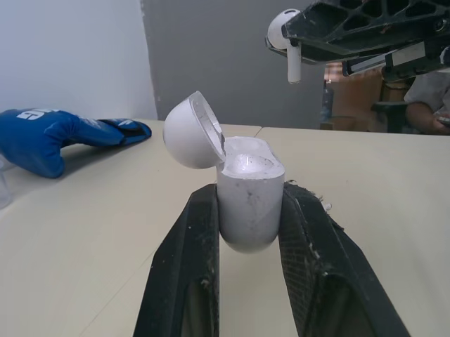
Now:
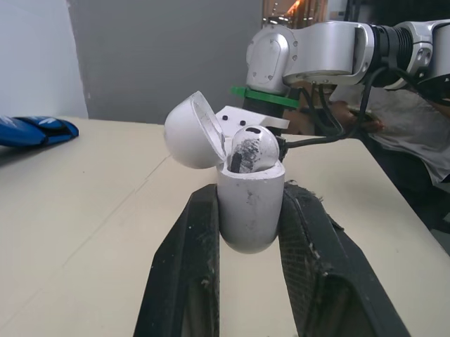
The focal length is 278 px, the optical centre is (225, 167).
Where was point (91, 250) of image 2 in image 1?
hidden
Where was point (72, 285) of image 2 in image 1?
hidden
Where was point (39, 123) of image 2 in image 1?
[119, 124]
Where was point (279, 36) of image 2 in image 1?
moved
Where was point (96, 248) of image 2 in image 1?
hidden
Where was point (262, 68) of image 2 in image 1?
moved
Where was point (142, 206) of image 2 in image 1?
hidden
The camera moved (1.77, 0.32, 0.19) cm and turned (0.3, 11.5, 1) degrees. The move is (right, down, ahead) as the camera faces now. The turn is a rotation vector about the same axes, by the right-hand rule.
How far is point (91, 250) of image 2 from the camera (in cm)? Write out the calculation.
Match in image 1: hidden, so can't triangulate
Depth by eye ≈ 27.2 cm
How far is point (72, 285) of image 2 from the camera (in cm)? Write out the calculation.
Match in image 1: hidden, so can't triangulate
Depth by eye ≈ 23.3 cm
